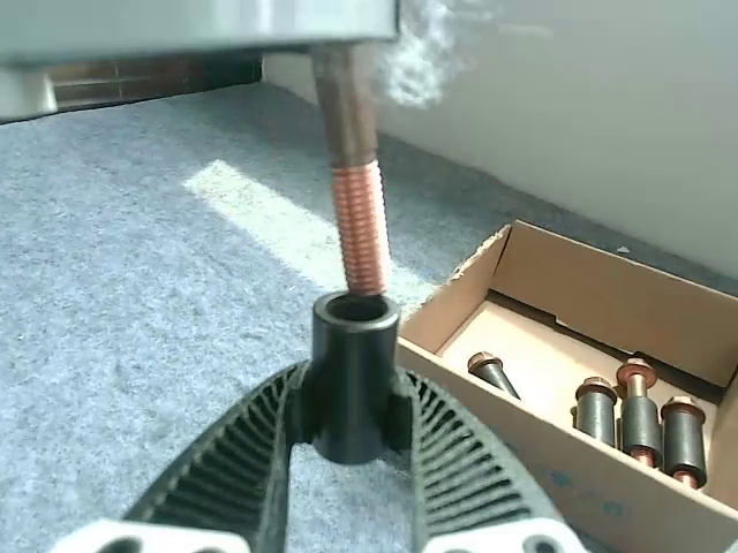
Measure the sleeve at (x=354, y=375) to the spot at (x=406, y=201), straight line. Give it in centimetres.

Looks like 38.5 cm.

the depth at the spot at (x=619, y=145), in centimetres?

Looks like 44.0 cm.

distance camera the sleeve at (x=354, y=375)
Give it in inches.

4.1 in from the camera.

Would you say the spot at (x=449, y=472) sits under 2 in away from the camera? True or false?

False

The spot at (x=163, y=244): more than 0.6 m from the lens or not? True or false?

False

